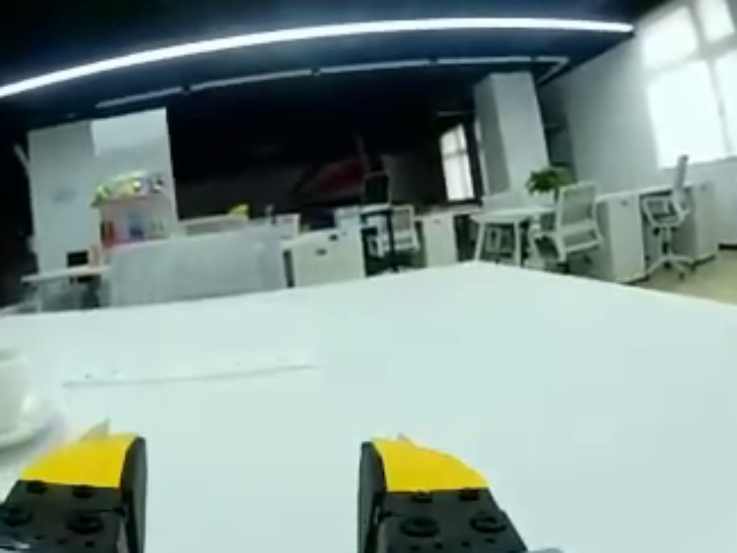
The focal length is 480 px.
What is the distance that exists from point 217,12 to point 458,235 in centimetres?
371.8

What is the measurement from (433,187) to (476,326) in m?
5.107

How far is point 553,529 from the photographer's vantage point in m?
0.193

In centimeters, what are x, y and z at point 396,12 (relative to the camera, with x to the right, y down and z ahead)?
(33.6, -216.8, 360.3)

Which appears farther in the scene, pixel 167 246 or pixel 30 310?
pixel 30 310

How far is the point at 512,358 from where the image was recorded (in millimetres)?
442

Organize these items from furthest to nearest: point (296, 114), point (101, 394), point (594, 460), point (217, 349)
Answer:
point (296, 114) → point (217, 349) → point (101, 394) → point (594, 460)

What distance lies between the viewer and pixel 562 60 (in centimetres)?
545.8

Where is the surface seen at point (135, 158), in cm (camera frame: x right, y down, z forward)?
(-202.2, -102.8, 376.1)

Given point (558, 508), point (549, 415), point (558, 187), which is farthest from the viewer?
point (558, 187)

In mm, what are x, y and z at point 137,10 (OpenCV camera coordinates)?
(-1533, -1854, 2678)

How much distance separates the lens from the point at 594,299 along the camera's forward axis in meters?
0.599

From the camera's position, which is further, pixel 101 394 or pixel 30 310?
pixel 30 310

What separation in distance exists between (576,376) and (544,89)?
266.14 inches

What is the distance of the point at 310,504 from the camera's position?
0.244m

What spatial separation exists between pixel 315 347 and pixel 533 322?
265 millimetres

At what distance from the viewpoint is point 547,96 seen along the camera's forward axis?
6.116 metres

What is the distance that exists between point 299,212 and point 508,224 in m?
2.238

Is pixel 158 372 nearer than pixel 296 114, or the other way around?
pixel 158 372

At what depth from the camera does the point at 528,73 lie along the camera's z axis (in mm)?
5767

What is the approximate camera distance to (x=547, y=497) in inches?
8.66

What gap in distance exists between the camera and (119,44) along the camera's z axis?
3.101 metres

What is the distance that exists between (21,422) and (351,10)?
12.658 ft
